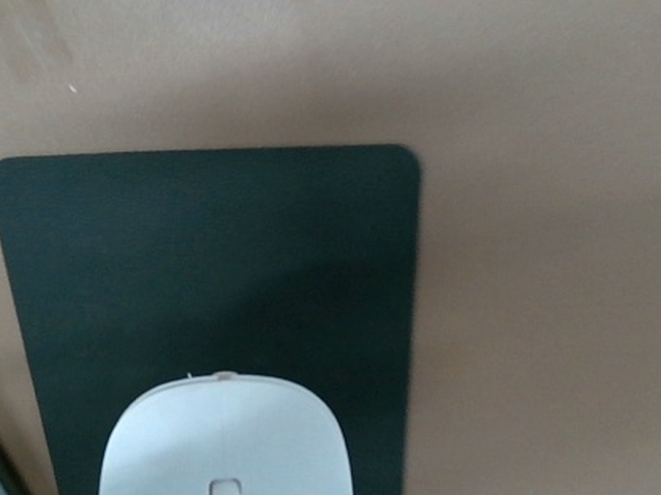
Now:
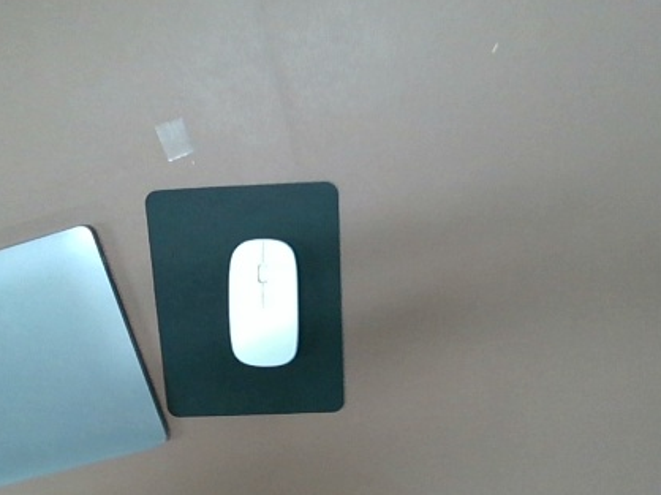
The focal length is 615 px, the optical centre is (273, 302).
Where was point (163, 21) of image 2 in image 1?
out of view
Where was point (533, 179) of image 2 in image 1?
out of view
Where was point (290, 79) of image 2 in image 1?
out of view
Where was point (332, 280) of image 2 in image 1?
[393, 345]
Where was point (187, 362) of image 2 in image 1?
hidden
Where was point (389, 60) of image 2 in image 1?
out of view
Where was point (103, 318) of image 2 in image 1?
out of view
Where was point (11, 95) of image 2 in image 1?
out of view
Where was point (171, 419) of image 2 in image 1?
out of view
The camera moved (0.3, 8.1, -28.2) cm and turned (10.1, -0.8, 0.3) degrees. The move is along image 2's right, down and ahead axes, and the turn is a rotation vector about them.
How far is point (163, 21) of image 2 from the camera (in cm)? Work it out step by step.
In image 1: out of view, so can't triangulate
Depth ~ 47.4 cm
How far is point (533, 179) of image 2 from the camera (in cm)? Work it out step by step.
In image 1: out of view, so can't triangulate
Depth ~ 49.8 cm
